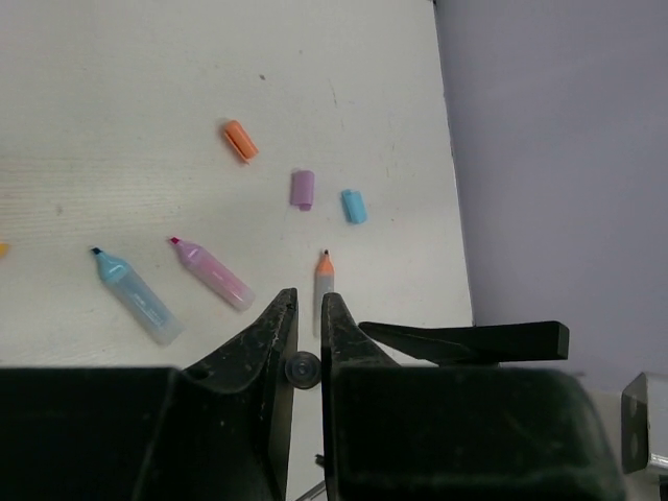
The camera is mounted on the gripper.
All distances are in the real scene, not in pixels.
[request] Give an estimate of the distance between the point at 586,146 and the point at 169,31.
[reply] ~60 cm
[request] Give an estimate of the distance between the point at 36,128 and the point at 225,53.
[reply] ~20 cm
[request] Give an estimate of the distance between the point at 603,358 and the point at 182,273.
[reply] ~67 cm
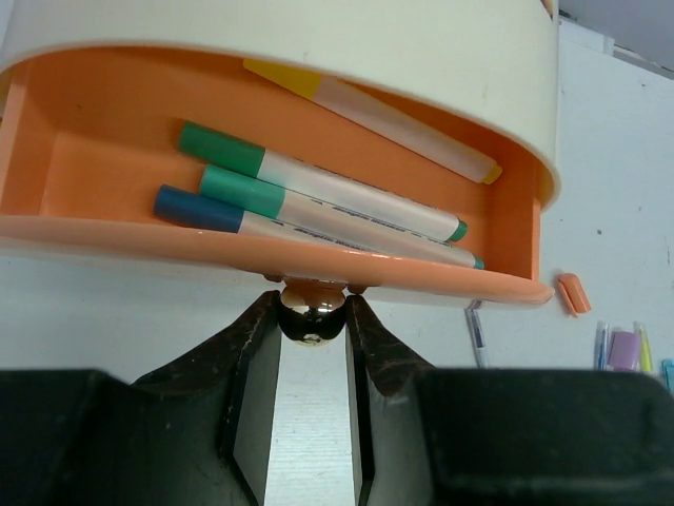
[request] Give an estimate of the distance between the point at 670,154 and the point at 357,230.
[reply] ~55 cm
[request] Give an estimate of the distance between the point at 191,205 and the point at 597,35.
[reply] ~57 cm
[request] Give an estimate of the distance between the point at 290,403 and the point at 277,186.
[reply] ~23 cm
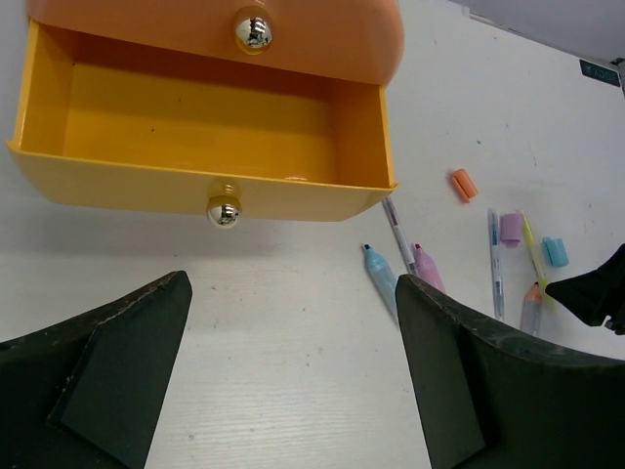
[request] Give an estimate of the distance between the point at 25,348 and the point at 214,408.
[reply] ~30 cm
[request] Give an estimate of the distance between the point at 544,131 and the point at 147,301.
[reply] ~68 cm
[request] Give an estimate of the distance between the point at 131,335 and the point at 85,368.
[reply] ~2 cm
